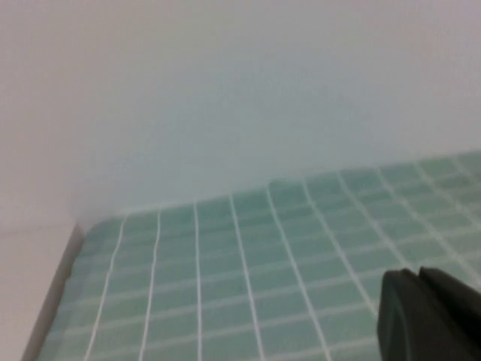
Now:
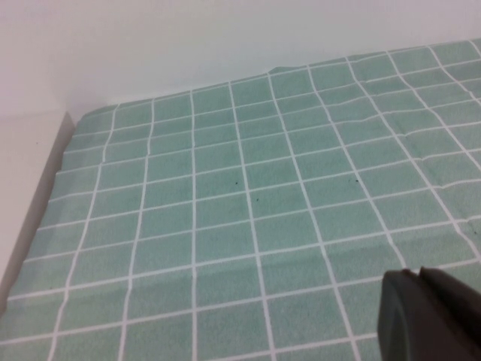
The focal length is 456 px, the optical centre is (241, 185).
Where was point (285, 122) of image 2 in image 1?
[284, 231]
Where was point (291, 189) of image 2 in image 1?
[293, 293]
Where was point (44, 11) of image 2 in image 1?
[66, 134]
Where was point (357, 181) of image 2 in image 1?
[356, 285]
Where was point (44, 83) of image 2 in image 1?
[59, 197]
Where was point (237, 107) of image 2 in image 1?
[238, 218]
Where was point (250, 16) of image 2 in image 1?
[250, 138]
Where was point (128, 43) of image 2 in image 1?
[139, 161]
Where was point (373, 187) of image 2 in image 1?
[372, 291]
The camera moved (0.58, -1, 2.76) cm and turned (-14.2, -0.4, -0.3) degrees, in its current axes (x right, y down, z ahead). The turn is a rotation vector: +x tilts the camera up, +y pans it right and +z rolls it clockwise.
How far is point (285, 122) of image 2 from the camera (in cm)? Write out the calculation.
Match in image 1: (284, 231)
Lens distortion: small
Without the rotation = (284, 231) rotated by (14.2, 0.4, 0.3) degrees = (288, 118)
Shift in y = 118 − 122 = -4 px, too small to triangulate
Estimated depth ≈ 49.9 cm
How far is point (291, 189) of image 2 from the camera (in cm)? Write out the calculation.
Match in image 1: (293, 293)
Lens distortion: small
Without the rotation = (293, 293) rotated by (14.2, 0.4, 0.3) degrees = (295, 178)
Shift in y = 178 − 189 = -11 px
Pixels from centre = 178 − 185 = -7 px
Depth = (focal length × move down − pixels from centre × move ahead) ÷ shift = (456 × (-1) − (-7) × 2.76) ÷ (-11) = (-456 − (-19.32)) ÷ (-11) = -436.68 ÷ (-11) = 39.7 cm
